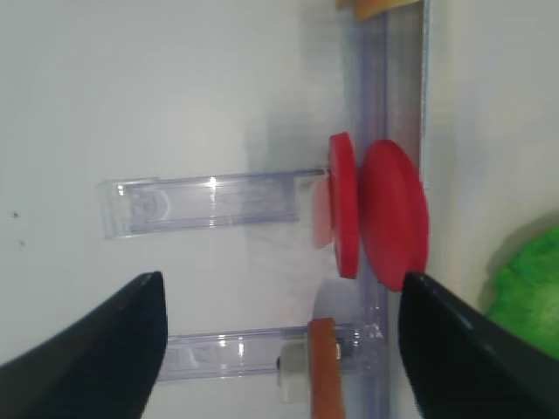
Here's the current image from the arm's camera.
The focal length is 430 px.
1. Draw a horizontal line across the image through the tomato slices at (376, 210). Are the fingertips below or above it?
Below.
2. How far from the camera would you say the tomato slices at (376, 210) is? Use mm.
218 mm.
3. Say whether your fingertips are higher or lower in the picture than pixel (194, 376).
Higher.
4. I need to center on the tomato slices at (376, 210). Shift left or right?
Right.
